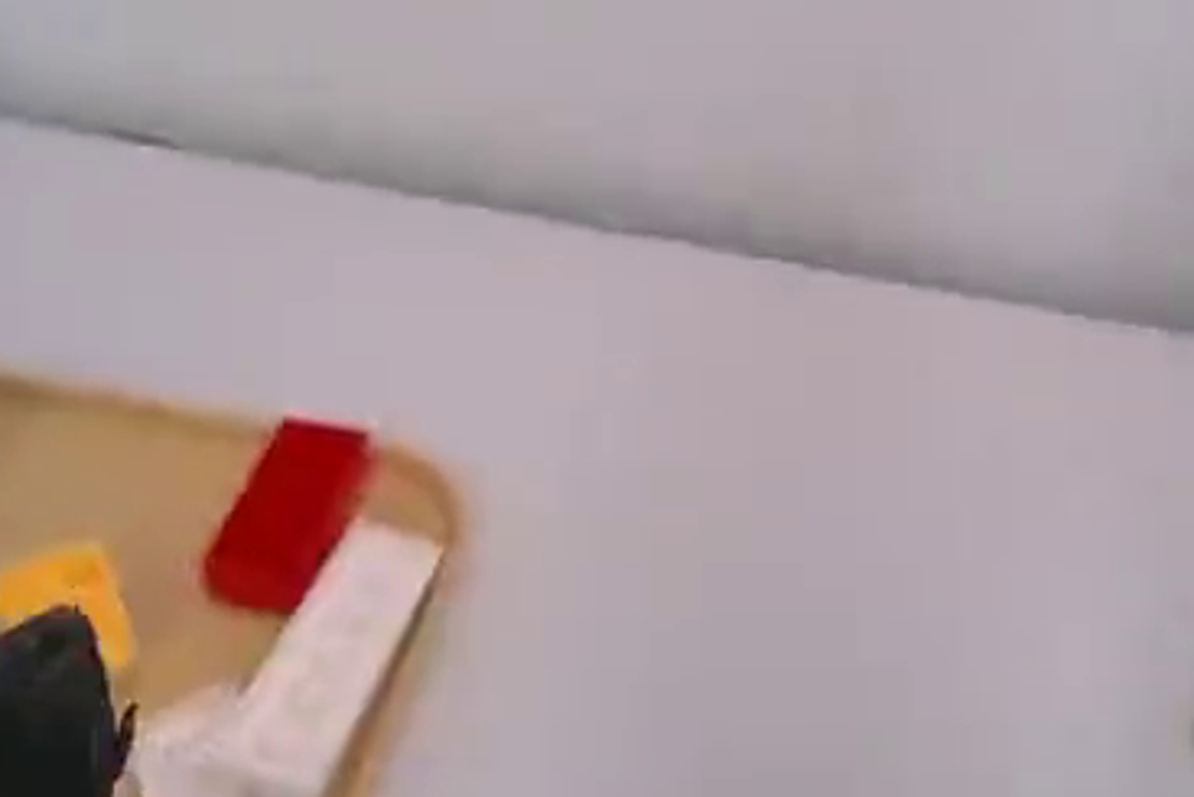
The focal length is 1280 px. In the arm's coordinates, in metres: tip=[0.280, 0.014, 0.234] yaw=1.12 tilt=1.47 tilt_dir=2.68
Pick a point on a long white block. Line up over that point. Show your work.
Long white block: pixel (346, 642)
Going straight down, the gripper lands: below the picture
Gap right in the picture ≈ -0.086 m
Gap up in the picture ≈ 0.193 m
Picture right, in the arm's axes = (cos(yaw), sin(yaw)) = (cos(1.12), sin(1.12)) = (0.436, 0.900)
Picture up, in the arm's axes = (-sin(yaw), cos(yaw)) = (-0.900, 0.436)
Move = gap right · picture right + gap up · picture up = -0.086 · (0.436, 0.900) + 0.193 · (-0.900, 0.436) = (-0.211, 0.007) m
Target = tip + move = (0.280, 0.014) + (-0.211, 0.007) = (0.069, 0.021) m
Distance to move = √((-0.211)² + 0.007²) = 0.211 m
Lined up before the move (within 0.02 m)? 0.211 ≥ 0.02, so no
